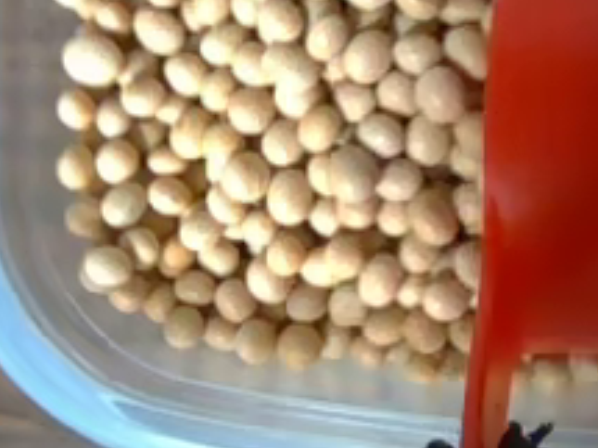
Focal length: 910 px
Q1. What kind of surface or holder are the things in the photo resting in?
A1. They are resting in a clear, see-through container with rounded corners.

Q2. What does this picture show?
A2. A clear container holds many small, round, tan beans, with a red object covering the right side of the view and small dark pieces at the bottom edge.

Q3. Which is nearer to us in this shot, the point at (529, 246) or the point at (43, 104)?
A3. the point at (529, 246)

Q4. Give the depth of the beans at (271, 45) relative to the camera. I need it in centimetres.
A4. 13.3 centimeters

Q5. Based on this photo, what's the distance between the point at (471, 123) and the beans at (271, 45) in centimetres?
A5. 3.1 centimeters

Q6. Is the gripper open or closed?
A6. It can't be told from this photo, because the gripper's jaws aren't clearly visible.

